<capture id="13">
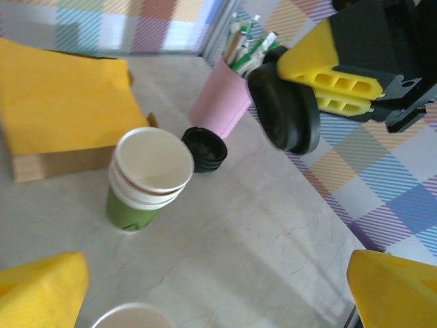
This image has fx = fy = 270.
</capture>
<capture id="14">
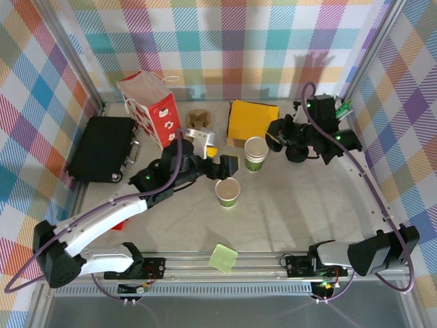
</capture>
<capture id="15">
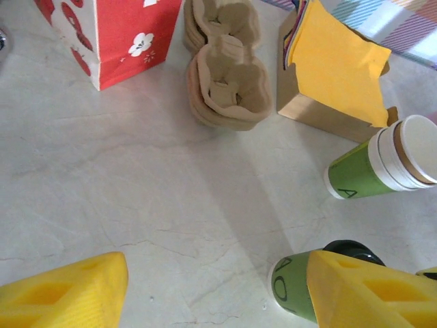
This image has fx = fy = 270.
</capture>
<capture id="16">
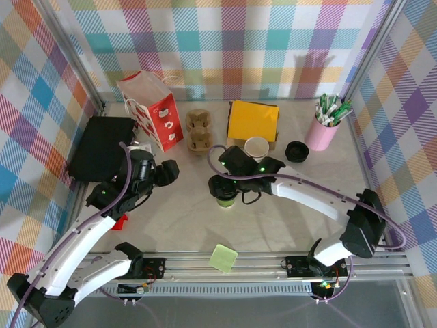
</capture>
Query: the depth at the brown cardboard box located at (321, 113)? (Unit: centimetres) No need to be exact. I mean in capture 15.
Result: 42
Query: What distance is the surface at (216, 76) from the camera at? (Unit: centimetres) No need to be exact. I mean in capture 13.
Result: 51
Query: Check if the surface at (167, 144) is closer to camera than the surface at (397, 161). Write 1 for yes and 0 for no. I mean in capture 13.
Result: 1
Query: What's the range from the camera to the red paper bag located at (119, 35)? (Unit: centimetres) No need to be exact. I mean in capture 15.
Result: 28
